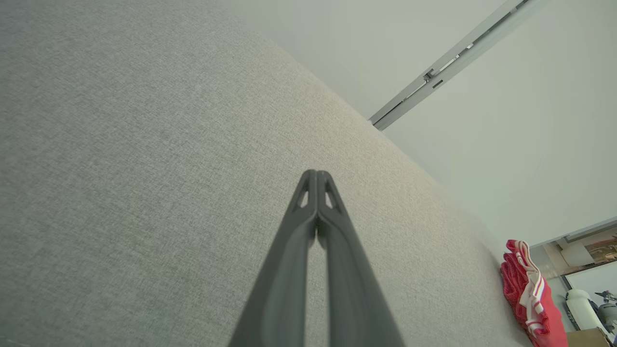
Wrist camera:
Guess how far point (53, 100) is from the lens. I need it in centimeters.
16.0 cm
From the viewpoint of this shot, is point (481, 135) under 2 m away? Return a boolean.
True
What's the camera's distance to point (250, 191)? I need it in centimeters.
21.7 cm
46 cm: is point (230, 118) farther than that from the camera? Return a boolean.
False
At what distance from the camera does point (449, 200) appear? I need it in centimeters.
54.3 cm
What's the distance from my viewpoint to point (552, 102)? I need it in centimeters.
71.3 cm
